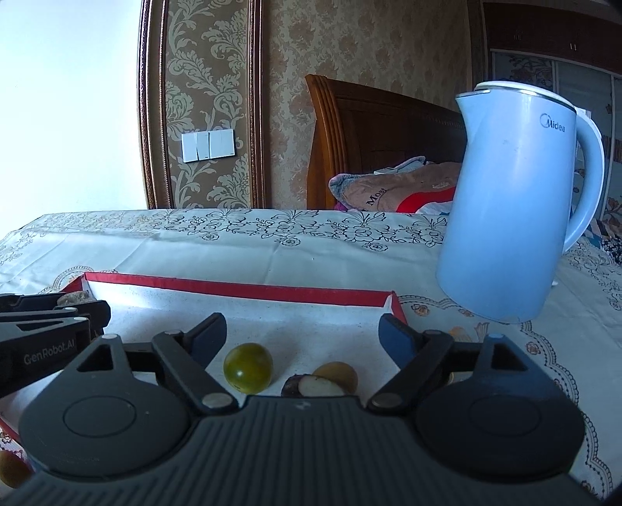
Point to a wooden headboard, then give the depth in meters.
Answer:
[373,129], 1.209 meters

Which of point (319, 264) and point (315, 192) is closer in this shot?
point (319, 264)

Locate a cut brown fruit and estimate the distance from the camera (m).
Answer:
(311, 386), 0.142 m

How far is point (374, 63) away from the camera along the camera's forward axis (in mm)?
1235

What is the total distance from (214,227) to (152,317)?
0.774 ft

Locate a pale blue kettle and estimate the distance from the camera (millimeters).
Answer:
(509, 218), 219 millimeters

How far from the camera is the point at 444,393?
0.055 m

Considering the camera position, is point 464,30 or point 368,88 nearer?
point 368,88

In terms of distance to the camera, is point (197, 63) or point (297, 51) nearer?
point (197, 63)

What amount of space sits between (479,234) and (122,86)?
0.906 metres

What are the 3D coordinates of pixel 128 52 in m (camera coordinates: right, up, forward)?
(-0.503, 0.559, 0.584)

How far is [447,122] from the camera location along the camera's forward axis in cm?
172.9

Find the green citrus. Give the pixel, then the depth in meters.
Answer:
(248, 368), 0.150 meters

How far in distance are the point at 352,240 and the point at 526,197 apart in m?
0.254

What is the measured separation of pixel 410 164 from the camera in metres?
1.371

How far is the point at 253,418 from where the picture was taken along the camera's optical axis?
5.0 centimetres

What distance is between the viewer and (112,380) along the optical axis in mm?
54

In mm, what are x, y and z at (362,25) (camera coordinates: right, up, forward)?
(297, 1085, 1101)

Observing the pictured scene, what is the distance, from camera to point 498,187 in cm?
22.1

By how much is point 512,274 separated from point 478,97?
0.572ft

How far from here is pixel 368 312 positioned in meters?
0.237
